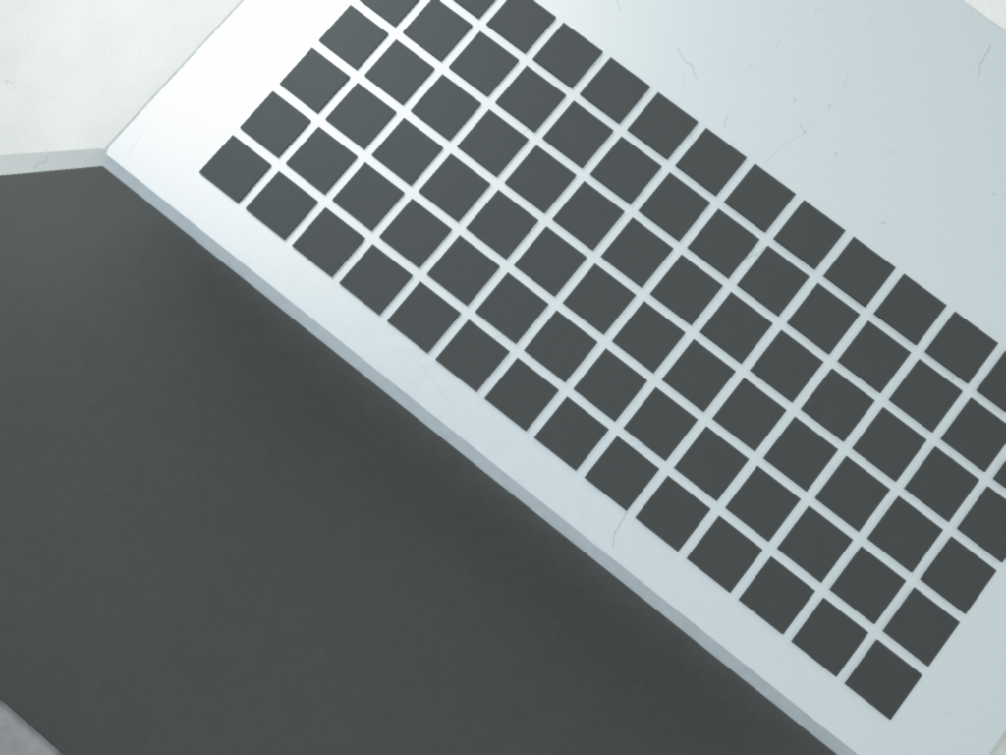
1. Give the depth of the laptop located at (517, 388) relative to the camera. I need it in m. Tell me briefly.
Looks like 0.373 m.
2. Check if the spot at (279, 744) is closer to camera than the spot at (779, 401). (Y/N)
Y.
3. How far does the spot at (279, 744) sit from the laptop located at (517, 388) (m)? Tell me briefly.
Estimated: 0.167 m.
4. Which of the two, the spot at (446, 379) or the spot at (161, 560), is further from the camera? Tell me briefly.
The spot at (446, 379).
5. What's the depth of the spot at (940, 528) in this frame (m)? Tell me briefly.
Close to 0.365 m.
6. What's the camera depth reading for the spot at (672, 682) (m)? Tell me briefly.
Approximately 0.324 m.
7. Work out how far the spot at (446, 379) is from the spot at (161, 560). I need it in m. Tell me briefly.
Approximately 0.142 m.
